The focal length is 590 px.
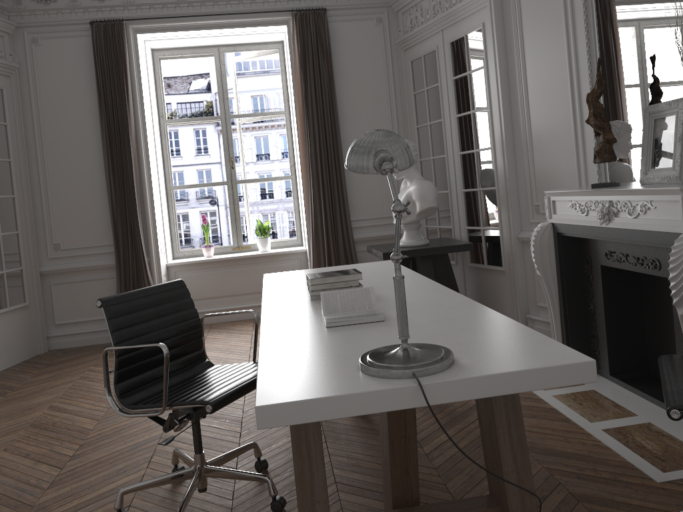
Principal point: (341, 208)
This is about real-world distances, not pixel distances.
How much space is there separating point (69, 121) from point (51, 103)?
0.78 ft

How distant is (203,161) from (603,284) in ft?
23.2

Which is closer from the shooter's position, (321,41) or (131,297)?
(131,297)

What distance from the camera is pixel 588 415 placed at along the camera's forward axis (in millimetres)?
3007

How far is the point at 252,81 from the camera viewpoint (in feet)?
31.0

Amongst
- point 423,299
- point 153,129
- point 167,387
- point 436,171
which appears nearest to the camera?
point 167,387

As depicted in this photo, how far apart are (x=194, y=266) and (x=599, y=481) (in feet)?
15.4

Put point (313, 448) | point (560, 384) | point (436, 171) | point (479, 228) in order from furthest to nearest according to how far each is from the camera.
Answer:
point (436, 171), point (479, 228), point (313, 448), point (560, 384)

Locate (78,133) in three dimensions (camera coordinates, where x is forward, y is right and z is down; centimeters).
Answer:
(576, -257, -73)

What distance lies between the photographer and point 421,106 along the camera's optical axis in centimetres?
578

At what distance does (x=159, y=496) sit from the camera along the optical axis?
2597mm

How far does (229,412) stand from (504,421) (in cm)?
214

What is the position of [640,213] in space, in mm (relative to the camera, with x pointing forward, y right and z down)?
(2839, 1441, 27)

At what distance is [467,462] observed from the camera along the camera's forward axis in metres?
2.64

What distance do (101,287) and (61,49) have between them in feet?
7.72

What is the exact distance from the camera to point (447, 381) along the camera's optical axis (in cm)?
151

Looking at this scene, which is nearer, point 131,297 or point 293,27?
point 131,297

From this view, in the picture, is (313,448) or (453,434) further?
(453,434)

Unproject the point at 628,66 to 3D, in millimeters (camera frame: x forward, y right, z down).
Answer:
(3425, 1668, -824)

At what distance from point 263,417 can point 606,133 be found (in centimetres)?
276

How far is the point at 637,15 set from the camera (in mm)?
3299

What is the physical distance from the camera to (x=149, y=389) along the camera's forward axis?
2424mm

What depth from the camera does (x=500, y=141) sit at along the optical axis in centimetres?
468
